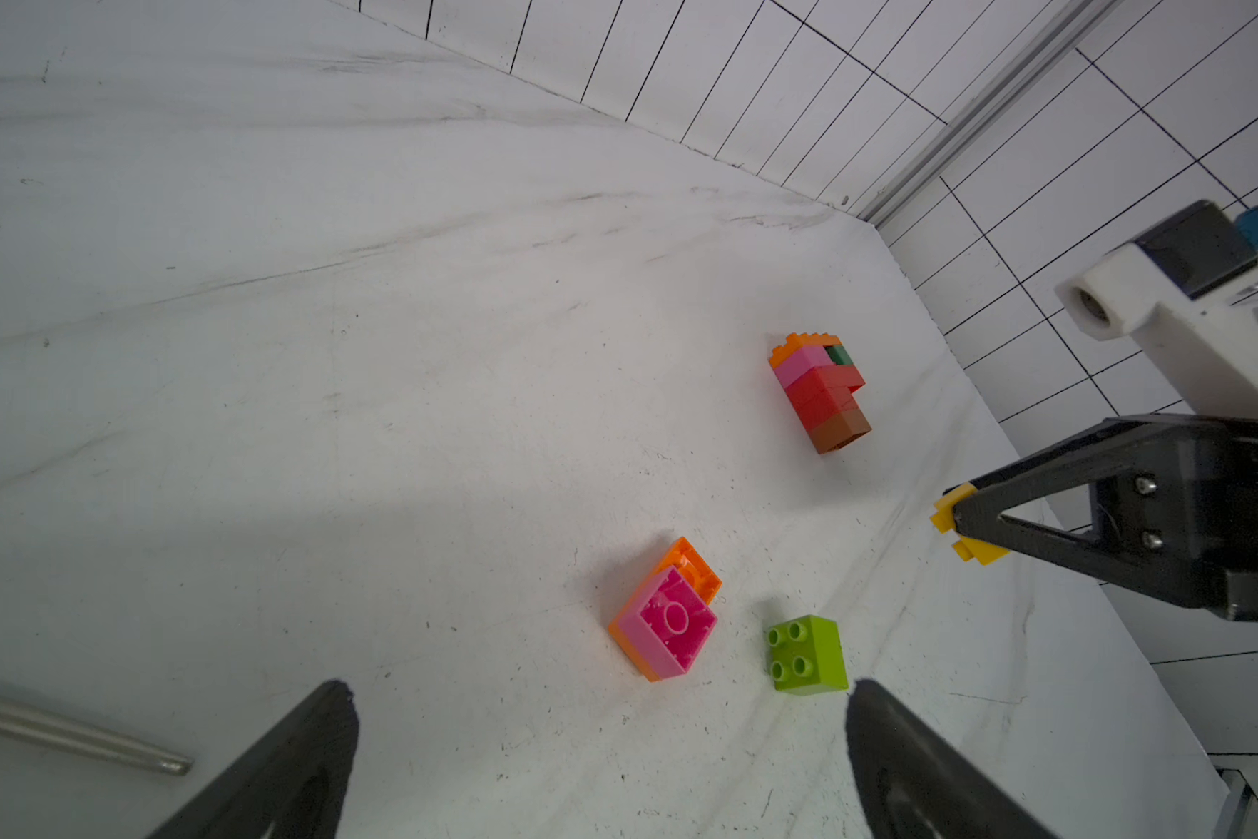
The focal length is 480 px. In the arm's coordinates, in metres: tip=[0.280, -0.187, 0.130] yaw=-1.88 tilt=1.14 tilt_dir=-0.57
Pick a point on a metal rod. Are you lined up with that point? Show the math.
Metal rod: at (90, 738)
Spot straight below the gripper: (449, 740)
Offset right in the image ≈ -0.101 m
Offset up in the image ≈ -0.003 m
Image right, in the arm's axes = (cos(yaw), sin(yaw)) = (cos(-1.88), sin(-1.88)) = (-0.304, -0.953)
Image up, in the arm's axes = (-sin(yaw), cos(yaw)) = (0.953, -0.304)
Move = offset right * image right + offset up * image up = -0.101 * (-0.304, -0.953) + (-0.003) * (0.953, -0.304) = (0.028, 0.097) m
New position = tip + move = (0.280, -0.187) + (0.028, 0.097) = (0.308, -0.090) m
Length of the move = sqrt(0.028^2 + 0.097^2) = 0.101 m
Lined up (within 0.02 m)? 0.101 >= 0.02, so no
